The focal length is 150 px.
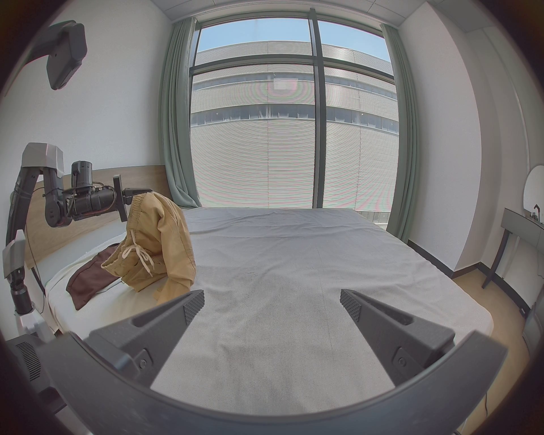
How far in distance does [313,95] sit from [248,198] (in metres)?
1.31

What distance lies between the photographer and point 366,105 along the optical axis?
113.2 cm

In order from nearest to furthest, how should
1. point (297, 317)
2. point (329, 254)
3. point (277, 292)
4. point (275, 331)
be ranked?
point (275, 331) < point (297, 317) < point (277, 292) < point (329, 254)

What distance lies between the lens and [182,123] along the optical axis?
1160 millimetres

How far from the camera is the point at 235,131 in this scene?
4.377 ft

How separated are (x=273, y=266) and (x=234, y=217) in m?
0.68

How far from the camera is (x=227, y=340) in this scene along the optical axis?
0.906ft

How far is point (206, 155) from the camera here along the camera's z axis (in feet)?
4.55

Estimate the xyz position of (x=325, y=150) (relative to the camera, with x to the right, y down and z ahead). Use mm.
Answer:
(514, -646, 1289)

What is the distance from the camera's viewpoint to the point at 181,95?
1056 mm

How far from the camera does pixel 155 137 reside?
117.3 centimetres

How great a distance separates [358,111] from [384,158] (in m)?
0.56

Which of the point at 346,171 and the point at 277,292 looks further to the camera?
the point at 346,171

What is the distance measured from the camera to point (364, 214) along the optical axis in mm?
1464

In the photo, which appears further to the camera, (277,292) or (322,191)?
(322,191)

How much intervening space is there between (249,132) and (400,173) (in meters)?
1.63

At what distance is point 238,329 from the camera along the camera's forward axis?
0.31m

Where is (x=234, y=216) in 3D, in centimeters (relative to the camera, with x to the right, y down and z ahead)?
(-30.5, -1.1, 117.9)

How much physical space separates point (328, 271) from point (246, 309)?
32.5 centimetres

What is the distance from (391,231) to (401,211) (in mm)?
251

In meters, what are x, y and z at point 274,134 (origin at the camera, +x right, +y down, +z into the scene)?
(0.026, -0.835, 1.358)

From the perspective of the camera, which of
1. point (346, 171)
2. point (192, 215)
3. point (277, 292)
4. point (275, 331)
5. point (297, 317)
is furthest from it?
point (346, 171)

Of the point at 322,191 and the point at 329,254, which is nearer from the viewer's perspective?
the point at 329,254
